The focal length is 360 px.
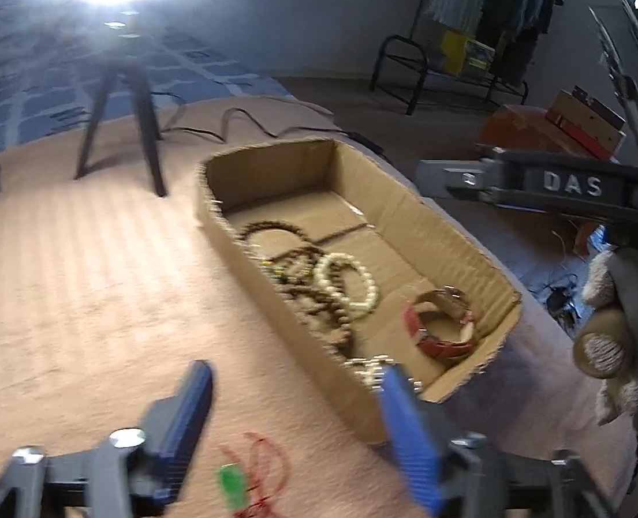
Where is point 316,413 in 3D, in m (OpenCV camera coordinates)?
(-0.001, 0.103, 0.222)

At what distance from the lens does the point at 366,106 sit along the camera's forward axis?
165.6 centimetres

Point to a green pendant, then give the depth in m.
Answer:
(235, 488), 0.173 m

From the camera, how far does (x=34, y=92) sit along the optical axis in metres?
0.55

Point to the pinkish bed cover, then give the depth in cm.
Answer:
(4, 318), 20.0 cm

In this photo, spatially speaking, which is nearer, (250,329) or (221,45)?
(250,329)

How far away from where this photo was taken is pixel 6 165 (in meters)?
0.33

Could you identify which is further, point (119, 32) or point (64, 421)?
point (119, 32)

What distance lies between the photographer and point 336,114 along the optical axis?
4.847 feet

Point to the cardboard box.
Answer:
(461, 255)

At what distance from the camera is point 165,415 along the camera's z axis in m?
0.08

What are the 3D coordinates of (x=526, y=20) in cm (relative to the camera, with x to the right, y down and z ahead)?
(130.3, -148.2, 153.8)

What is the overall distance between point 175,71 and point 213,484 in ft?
2.69

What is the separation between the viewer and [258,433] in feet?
0.67

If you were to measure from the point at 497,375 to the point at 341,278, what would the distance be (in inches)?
6.57

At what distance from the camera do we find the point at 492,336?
0.863 ft

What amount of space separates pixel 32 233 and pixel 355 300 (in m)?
0.32

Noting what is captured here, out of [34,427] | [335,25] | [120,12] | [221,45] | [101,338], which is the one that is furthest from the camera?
[335,25]

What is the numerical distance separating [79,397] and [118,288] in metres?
0.10

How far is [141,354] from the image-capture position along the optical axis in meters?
0.22
